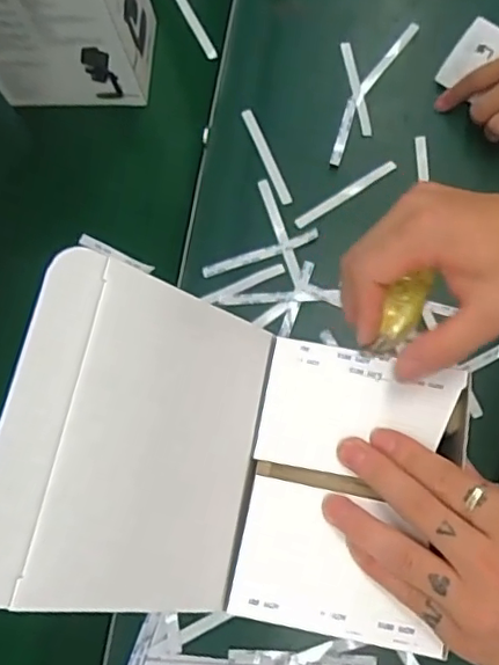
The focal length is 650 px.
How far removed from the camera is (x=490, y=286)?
0.318 metres

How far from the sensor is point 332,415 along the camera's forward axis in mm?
364

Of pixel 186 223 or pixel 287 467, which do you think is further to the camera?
pixel 186 223

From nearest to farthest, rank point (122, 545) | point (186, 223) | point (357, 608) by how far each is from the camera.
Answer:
point (122, 545), point (357, 608), point (186, 223)

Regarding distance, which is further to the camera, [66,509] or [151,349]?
[151,349]

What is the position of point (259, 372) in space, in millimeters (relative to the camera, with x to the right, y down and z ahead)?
(7, 22, 362)

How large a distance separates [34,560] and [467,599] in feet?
0.632

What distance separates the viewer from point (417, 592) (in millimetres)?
316

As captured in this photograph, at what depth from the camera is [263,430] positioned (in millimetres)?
362

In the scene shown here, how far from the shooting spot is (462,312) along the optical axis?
322 millimetres

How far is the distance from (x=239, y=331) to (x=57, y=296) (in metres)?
0.103

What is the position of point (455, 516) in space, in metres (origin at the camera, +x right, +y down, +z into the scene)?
(0.102, 0.090, 0.313)

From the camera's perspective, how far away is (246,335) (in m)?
0.354

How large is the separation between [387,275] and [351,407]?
0.082 metres

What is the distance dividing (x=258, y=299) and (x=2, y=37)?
1.114ft

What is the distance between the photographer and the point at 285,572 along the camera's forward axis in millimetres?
340

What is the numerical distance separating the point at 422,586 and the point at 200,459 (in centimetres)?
12.6

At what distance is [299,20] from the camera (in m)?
0.709

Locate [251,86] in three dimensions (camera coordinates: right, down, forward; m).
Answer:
(0.004, -0.263, 0.685)

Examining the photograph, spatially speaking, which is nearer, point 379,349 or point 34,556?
point 34,556

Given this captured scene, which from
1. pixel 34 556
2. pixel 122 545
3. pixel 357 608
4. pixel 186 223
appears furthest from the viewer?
pixel 186 223

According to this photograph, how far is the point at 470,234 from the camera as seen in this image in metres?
0.322

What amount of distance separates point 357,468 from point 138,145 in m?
0.490
